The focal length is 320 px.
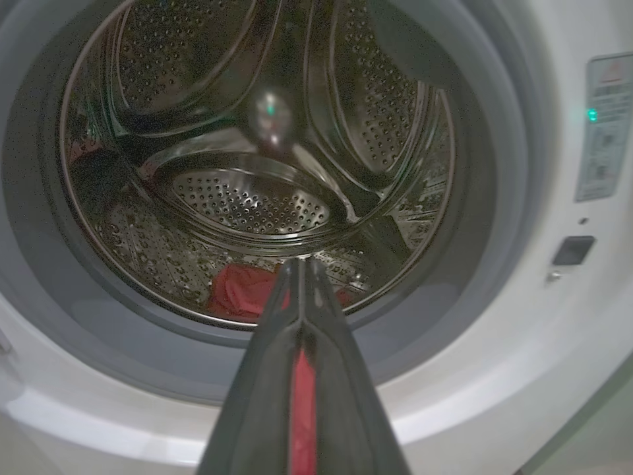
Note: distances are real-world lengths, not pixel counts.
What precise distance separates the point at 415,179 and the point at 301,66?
253 millimetres

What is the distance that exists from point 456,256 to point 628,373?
0.234 m

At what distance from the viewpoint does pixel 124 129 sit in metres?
0.490

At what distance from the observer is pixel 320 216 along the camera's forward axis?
610 mm

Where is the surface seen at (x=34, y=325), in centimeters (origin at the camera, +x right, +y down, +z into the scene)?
(-19.2, 6.0, 21.3)

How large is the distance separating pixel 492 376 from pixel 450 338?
71 millimetres

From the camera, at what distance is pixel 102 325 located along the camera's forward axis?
245 millimetres

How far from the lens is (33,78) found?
0.453ft

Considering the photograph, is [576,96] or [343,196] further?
[343,196]

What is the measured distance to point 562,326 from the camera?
0.827 ft

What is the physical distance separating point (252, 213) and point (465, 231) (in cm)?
42.9

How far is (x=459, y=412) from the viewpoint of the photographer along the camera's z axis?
304mm

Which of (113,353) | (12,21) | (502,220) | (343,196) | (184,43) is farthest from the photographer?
(343,196)

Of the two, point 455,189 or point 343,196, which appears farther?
point 343,196

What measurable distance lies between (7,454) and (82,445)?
8.2cm

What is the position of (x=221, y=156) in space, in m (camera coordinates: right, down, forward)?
(-0.153, -0.130, 0.516)

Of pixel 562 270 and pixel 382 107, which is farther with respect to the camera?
pixel 382 107

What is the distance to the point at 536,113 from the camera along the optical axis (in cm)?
15.8

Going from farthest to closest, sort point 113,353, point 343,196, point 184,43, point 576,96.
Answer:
1. point 343,196
2. point 184,43
3. point 113,353
4. point 576,96

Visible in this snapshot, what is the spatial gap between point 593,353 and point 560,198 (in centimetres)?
15.6

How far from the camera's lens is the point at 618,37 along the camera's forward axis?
141mm

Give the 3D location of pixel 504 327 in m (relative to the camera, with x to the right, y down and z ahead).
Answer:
(0.150, 0.072, 0.261)

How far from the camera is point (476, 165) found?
0.211 metres
